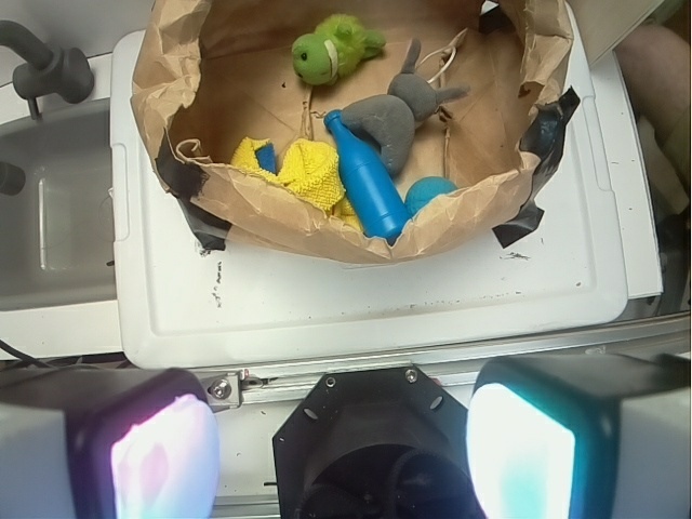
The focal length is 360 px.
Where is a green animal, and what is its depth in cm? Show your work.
Location: (330, 52)
Endpoints: (296, 74), (365, 28)
Span in the image = √((365 - 296)² + (74 - 28)²) = 83 px
Actual span ≈ 6.2 cm
Depth = focal length × actual span / span in the image = 360 × 6.2 / 83 = 26.9 cm
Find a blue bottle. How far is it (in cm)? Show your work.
Location: (362, 180)
Endpoints: (345, 186), (384, 166)
Span in the image = √((384 - 345)² + (186 - 166)²) = 44 px
Actual span ≈ 3.1 cm
Depth = focal length × actual span / span in the image = 360 × 3.1 / 44 = 25.4 cm
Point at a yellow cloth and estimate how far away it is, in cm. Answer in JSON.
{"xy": [303, 171], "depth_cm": 24.3}
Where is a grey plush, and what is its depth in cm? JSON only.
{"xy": [400, 114], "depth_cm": 24.6}
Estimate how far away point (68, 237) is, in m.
0.334
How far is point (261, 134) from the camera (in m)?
0.284
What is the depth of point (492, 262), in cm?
26.9
